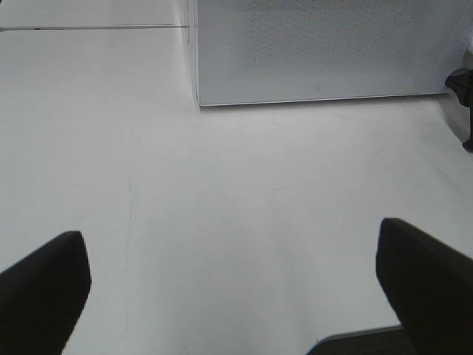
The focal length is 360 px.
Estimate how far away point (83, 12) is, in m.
0.711
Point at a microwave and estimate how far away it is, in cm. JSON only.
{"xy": [318, 52], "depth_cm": 49.0}
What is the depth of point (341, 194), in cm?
45.5
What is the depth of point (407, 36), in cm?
49.7
